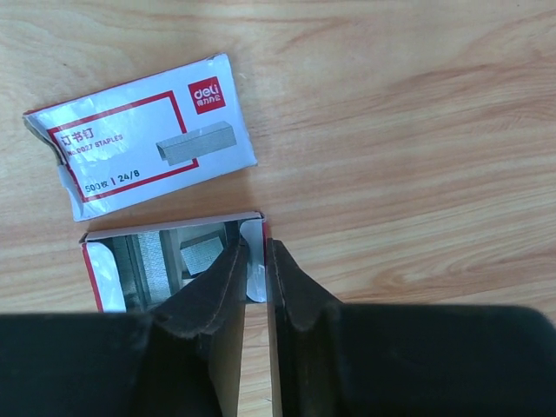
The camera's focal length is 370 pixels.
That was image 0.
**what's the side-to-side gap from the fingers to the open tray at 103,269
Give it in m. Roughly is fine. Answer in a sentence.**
The horizontal offset in the image from the tool tip to the open tray at 103,269 is 0.05 m left.

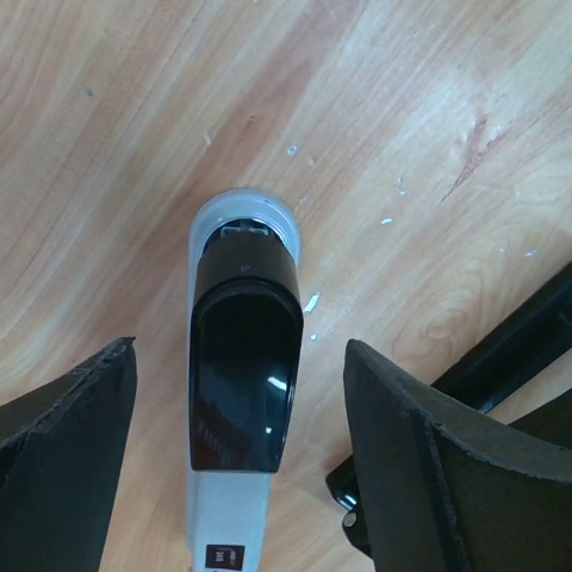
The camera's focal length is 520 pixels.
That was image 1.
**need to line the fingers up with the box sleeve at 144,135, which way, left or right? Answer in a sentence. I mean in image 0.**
To bring the tool in line with the box sleeve at 144,135, nudge it left.

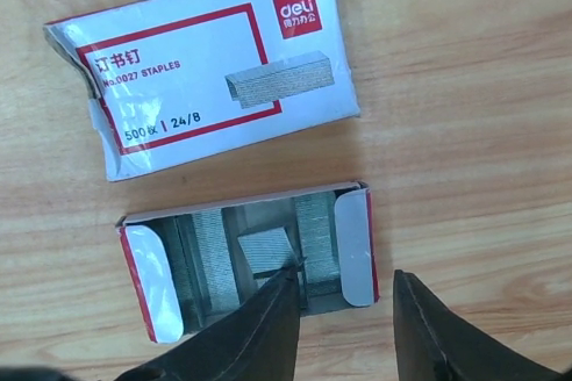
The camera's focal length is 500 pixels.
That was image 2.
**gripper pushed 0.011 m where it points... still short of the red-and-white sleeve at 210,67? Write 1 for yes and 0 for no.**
1

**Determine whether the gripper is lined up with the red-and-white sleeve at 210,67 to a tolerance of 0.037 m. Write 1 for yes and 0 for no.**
0

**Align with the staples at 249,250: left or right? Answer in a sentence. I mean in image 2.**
In the photo, the staples at 249,250 is found to the left of the gripper.

